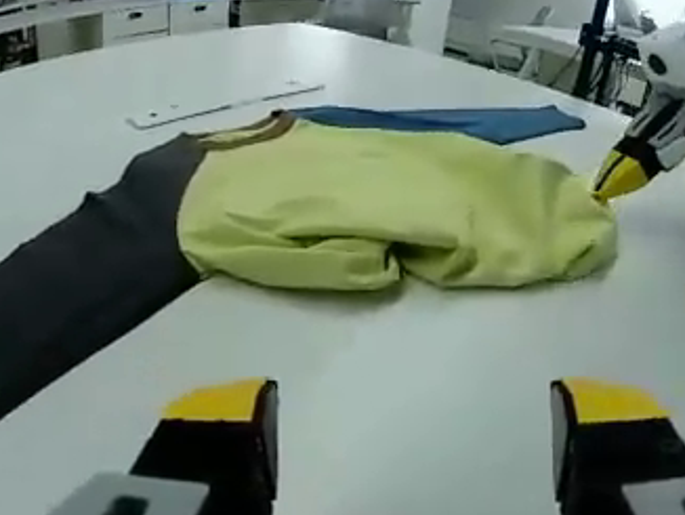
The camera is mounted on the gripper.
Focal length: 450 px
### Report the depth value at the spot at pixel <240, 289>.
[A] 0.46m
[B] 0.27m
[B] 0.27m

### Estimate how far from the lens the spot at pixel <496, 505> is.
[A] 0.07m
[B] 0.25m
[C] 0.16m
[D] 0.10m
[C] 0.16m

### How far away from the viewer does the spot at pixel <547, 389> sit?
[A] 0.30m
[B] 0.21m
[B] 0.21m

